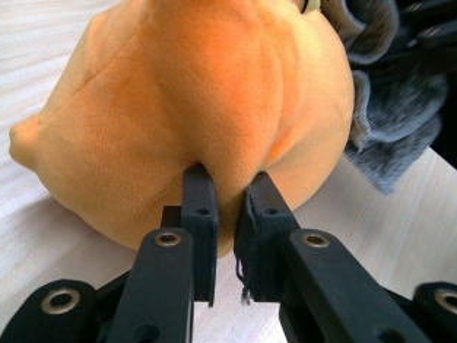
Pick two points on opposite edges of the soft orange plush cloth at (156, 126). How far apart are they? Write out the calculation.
True span: about 12.1 cm
Opposite edges: (15, 126), (348, 126)
Span in the image = 348 - 15 = 333 px
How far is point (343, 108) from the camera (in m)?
0.108
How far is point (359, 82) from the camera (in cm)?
15.9
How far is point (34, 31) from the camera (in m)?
0.217
